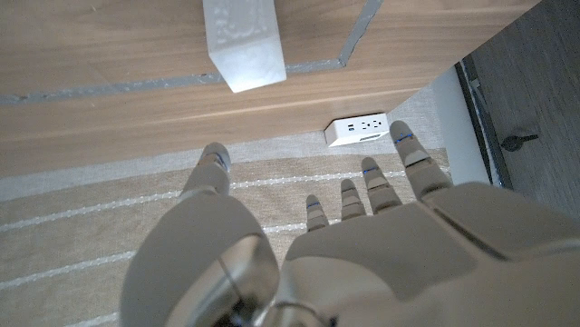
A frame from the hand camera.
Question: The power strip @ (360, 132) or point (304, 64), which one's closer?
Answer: Looks like point (304, 64).

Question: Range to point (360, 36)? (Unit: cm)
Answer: The camera is 22.7 cm from point (360, 36).

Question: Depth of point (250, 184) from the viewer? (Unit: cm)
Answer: Close to 47.0 cm.

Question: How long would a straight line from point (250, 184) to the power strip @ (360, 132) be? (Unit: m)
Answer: It comes to 0.268 m.

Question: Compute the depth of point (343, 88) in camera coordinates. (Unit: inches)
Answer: It's roughly 12.8 in from the lens.

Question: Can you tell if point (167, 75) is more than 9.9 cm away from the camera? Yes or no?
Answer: yes

